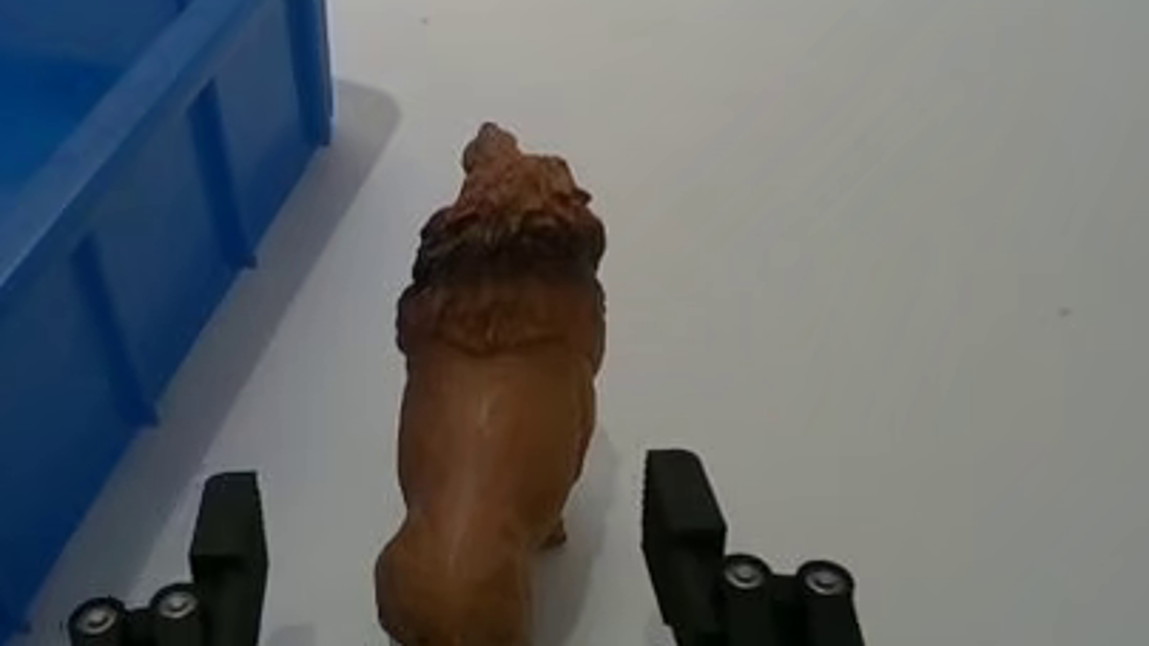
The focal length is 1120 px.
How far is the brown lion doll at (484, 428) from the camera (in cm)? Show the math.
Actual size ≈ 3.0 cm
Opposite edges: (399, 422), (592, 437)
Size in pixels = sqrt((592 - 399)^2 + (437 - 422)^2) = 194 px
Distance from the camera = focal length * actual size / size in pixels = 1120 * 3.0 / 194 = 17.3 cm
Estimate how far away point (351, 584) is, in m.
0.20
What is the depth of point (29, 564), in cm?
19.4
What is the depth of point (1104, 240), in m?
0.27
